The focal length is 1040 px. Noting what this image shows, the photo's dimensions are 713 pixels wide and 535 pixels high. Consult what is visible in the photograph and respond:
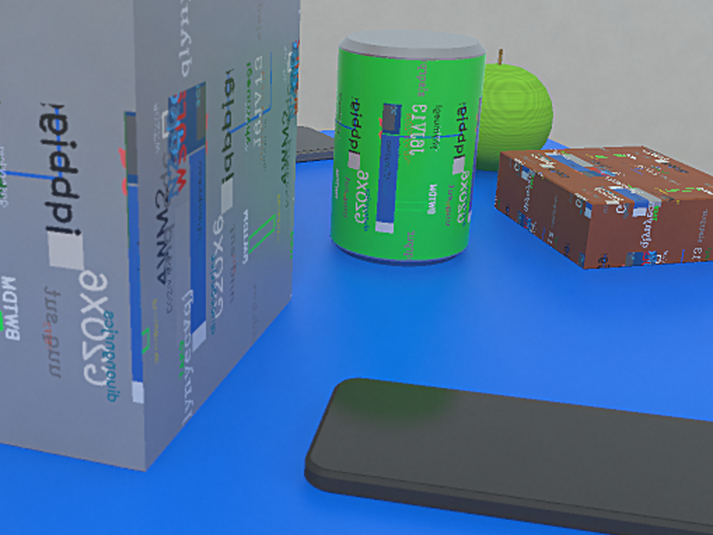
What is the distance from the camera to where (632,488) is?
1.093 feet

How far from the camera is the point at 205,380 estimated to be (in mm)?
383

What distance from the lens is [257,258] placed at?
1.399 ft

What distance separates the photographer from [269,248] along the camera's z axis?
1.450ft

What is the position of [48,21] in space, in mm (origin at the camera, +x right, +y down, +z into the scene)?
(-88, -70, 294)

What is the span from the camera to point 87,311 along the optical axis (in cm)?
32.3

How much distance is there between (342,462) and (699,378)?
0.172 meters

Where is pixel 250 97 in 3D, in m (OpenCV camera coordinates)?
(-0.040, -0.064, 0.392)

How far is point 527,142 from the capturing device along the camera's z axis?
69.5 centimetres

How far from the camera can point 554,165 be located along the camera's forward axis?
60.2cm

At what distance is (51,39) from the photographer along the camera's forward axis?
296 millimetres

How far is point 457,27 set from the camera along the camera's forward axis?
280.4cm

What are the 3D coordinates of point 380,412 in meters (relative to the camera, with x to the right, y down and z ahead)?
(0.008, 0.051, 0.370)
